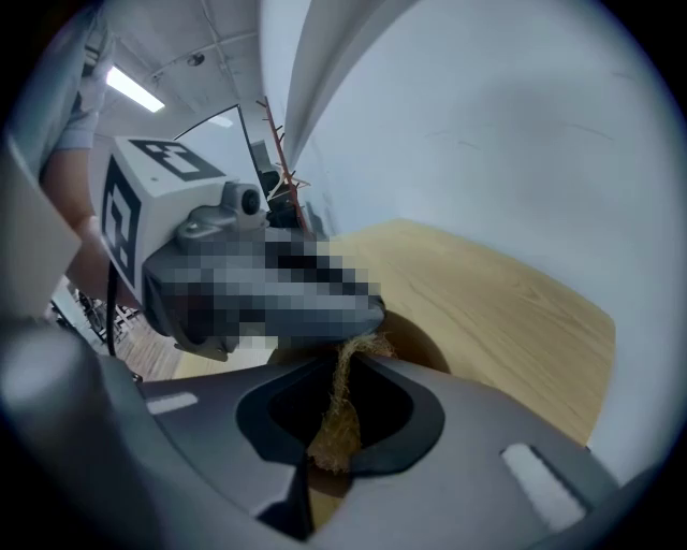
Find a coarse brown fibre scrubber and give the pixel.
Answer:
(339, 420)

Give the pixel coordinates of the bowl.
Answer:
[420, 347]

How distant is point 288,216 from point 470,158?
135.2cm

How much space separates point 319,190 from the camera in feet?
4.598

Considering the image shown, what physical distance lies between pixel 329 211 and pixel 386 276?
1236 mm

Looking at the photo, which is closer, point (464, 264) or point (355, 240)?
point (464, 264)

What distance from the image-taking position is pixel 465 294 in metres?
0.193

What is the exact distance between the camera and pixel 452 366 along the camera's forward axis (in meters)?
0.129

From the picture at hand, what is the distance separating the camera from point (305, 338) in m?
0.095

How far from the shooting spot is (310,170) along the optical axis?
1.378m

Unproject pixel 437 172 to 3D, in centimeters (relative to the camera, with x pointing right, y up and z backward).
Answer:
(21.7, 23.0, -31.6)

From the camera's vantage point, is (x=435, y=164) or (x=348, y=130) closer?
(x=435, y=164)

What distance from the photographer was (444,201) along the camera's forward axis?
0.334 m

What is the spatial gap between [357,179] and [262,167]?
298.7 centimetres

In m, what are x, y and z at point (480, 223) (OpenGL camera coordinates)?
(0.279, 0.096, -0.271)

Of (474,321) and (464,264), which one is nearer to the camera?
(474,321)

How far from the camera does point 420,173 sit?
364mm

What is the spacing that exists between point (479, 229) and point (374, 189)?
429mm

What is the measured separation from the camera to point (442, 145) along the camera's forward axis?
0.877ft
